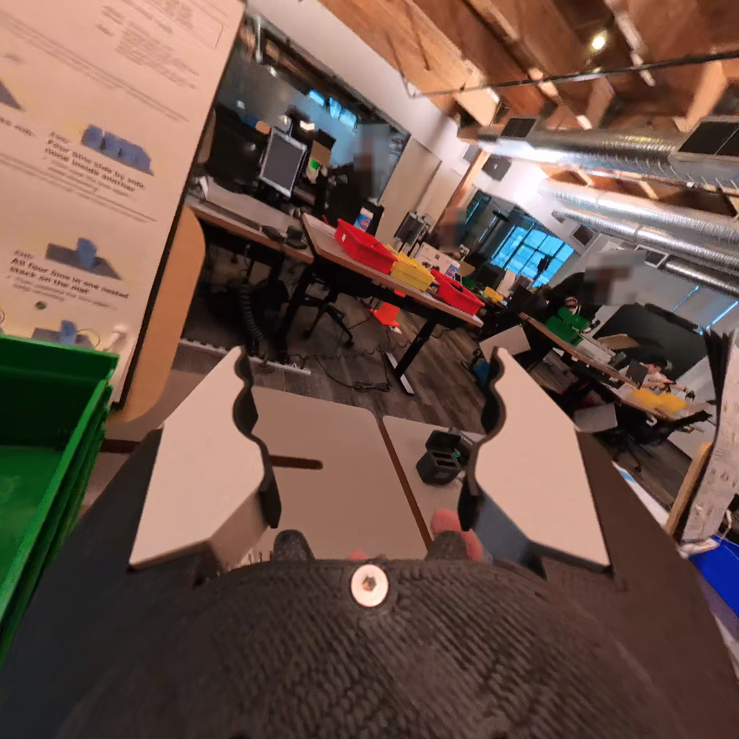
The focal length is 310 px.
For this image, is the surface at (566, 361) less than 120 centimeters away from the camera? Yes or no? No.
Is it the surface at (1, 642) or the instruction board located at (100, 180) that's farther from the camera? The instruction board located at (100, 180).
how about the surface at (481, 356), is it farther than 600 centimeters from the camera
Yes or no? No.
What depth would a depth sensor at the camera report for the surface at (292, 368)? 191.9 centimeters.
